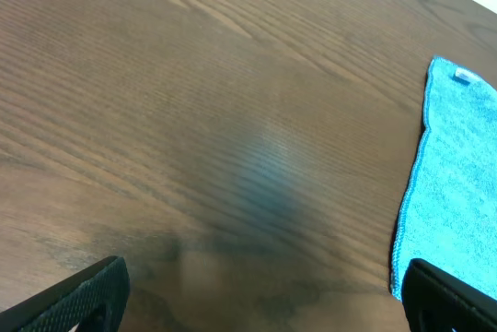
(1) Estimate the left/right move needed to align the gripper with the cloth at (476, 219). (Unit: centimeters) Just the number. Use signs: + is right.
Solution: 19.1
(2) From this vantage point, how far off is the cloth (centimeters)? Just the number.
Solution: 26.4
